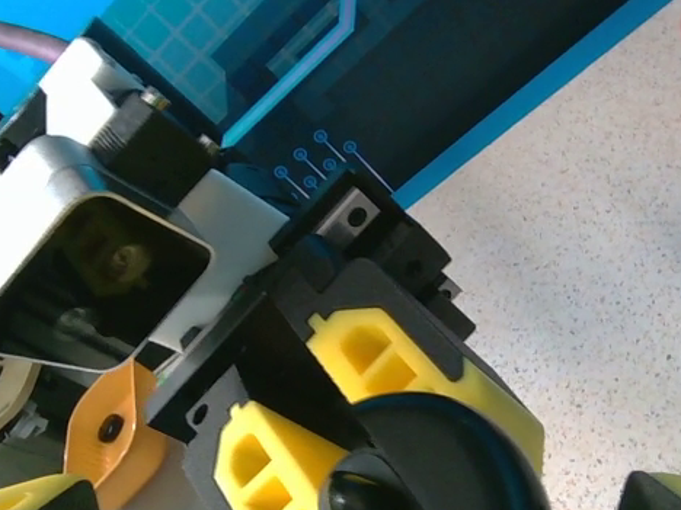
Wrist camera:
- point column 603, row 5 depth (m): 0.724
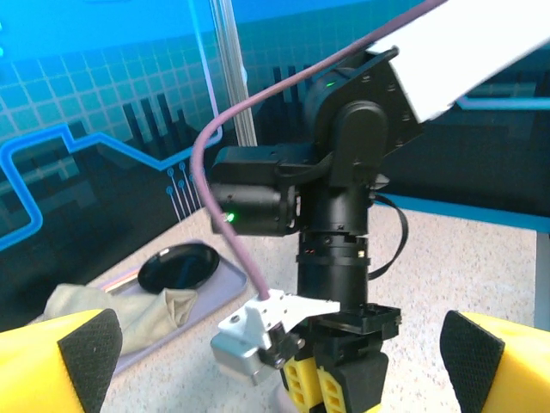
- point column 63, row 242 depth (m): 0.610
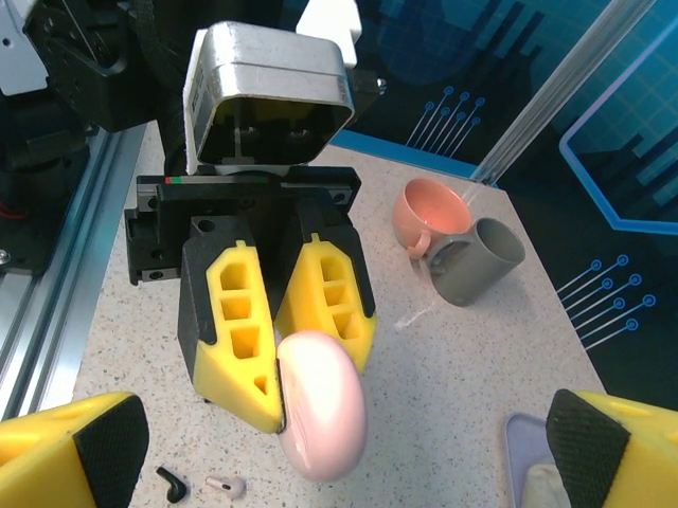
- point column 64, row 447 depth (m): 0.068
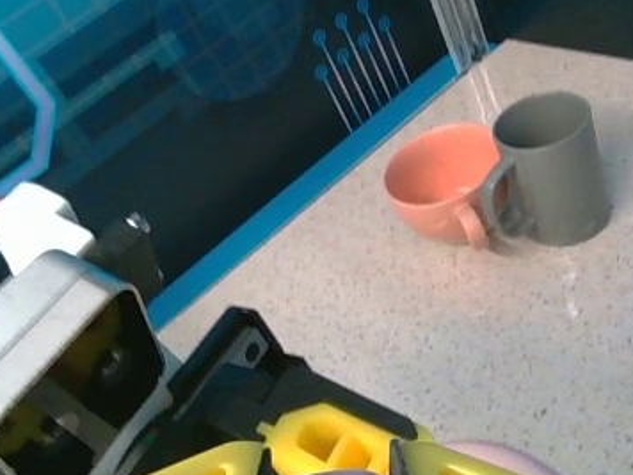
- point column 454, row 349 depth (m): 0.589
